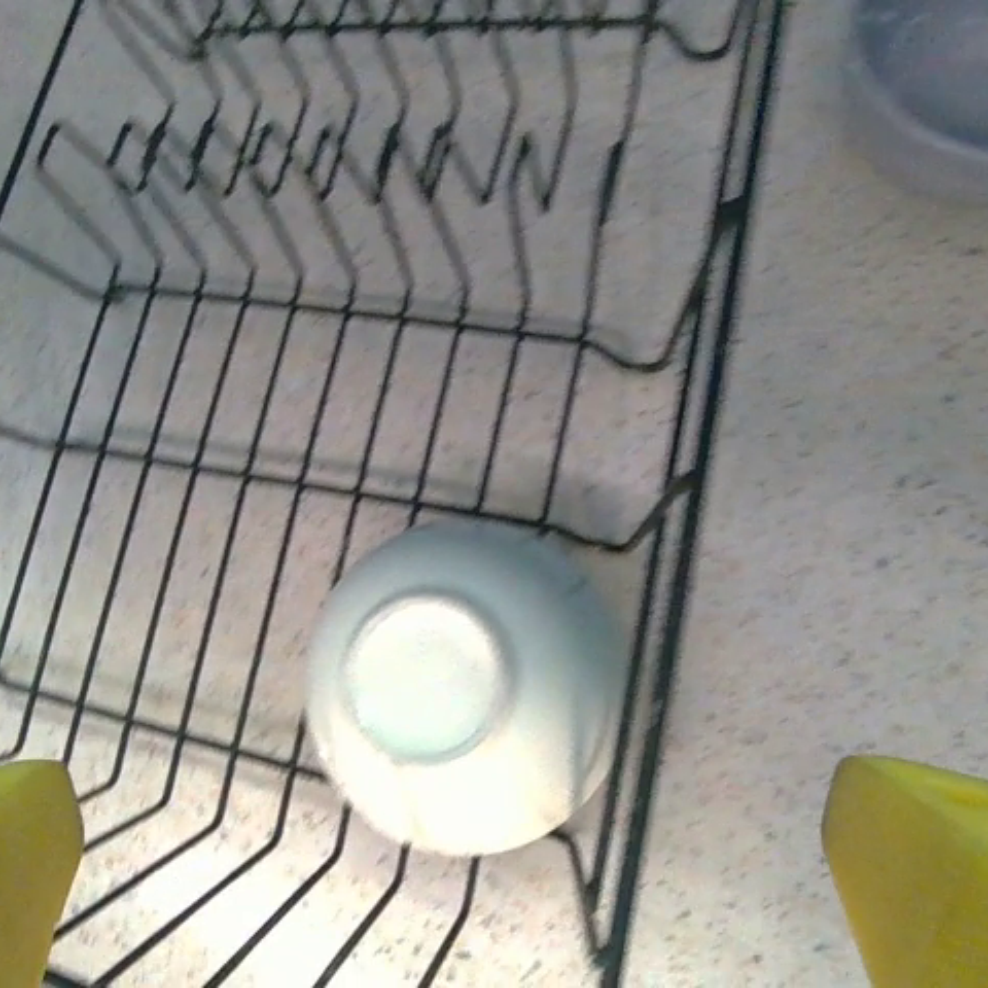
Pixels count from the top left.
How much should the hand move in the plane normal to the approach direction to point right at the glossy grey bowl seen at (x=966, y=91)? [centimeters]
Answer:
right 21.2 cm and up 7.9 cm
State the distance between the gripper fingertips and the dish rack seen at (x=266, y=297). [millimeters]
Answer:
~335 mm
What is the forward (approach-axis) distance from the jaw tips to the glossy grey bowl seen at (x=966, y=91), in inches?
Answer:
~11.7 in
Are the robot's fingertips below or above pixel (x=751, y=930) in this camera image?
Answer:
above
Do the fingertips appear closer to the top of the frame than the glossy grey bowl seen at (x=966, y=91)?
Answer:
no
